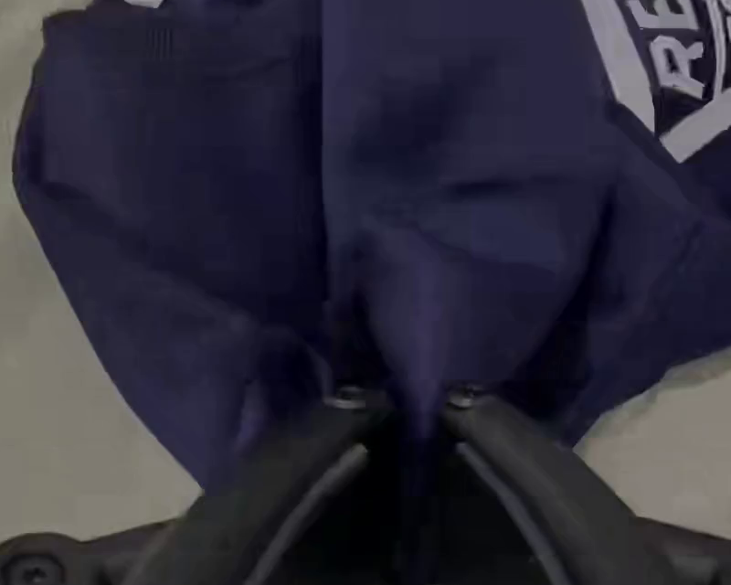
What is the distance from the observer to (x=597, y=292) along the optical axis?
0.13 metres

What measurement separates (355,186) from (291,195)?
0.02 metres

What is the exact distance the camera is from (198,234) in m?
0.14

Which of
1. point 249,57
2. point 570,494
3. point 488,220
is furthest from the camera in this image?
point 249,57

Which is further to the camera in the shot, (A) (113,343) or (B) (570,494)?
(A) (113,343)

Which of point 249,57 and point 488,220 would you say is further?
point 249,57

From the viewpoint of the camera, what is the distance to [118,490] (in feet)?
0.44

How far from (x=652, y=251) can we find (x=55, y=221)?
0.17 meters

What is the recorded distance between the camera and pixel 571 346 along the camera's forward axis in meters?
0.13

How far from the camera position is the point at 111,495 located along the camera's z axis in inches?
5.26

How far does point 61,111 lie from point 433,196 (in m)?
0.12

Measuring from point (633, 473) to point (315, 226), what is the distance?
0.12 metres

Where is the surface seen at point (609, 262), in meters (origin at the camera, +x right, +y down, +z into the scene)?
(0.066, -0.006, 0.132)

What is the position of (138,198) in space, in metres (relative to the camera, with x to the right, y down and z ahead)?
(-0.064, -0.023, 0.137)

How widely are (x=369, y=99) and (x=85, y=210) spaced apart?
0.09 metres

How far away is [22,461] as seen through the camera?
13.2 cm

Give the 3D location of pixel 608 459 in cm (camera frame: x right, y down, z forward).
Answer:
(6.9, 5.3, 14.1)

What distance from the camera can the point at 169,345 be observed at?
128 millimetres

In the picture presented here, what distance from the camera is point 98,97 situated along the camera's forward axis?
0.460 ft

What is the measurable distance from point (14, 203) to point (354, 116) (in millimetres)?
115

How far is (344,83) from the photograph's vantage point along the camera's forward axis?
0.13 meters

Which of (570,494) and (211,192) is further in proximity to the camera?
(211,192)

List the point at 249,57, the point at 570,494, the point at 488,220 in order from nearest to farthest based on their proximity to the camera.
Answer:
the point at 570,494
the point at 488,220
the point at 249,57
